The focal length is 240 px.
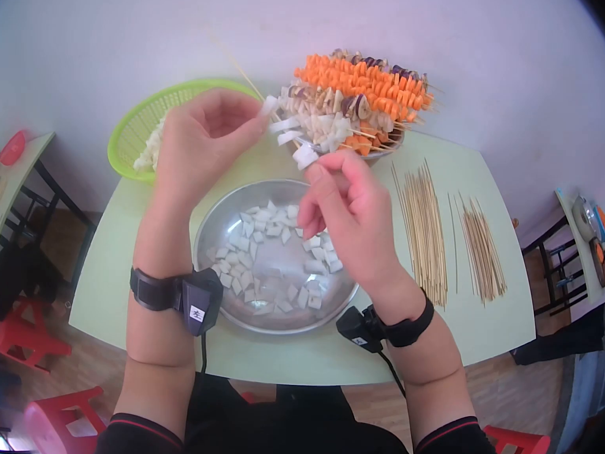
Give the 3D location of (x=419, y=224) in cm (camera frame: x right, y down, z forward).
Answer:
(23.1, -0.4, 43.8)

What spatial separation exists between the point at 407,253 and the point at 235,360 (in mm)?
341

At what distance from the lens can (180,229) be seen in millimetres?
181

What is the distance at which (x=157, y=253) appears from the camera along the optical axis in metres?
0.18

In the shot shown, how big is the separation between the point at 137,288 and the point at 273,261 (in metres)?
0.22

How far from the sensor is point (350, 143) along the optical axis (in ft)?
1.11

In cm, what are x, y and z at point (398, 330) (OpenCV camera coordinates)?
(10.3, 10.9, 22.6)

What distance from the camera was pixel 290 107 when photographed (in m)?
0.40

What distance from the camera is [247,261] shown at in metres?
0.36

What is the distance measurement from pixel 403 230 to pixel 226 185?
339 millimetres

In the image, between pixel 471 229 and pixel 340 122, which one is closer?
pixel 340 122

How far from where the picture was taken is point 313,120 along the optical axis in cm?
35.9

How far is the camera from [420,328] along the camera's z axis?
220 mm

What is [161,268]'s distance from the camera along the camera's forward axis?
0.18 meters

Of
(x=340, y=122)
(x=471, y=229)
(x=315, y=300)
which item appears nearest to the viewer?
(x=340, y=122)

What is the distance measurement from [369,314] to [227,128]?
0.25 meters

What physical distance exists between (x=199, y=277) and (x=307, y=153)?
141 mm

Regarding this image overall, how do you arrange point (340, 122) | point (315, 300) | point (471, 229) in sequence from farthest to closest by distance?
point (471, 229)
point (315, 300)
point (340, 122)

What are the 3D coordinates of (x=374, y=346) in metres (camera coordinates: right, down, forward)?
(0.091, 0.147, 0.265)

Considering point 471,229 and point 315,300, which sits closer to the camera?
point 315,300

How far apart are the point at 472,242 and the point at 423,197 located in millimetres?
154

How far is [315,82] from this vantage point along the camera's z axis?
35.1 cm
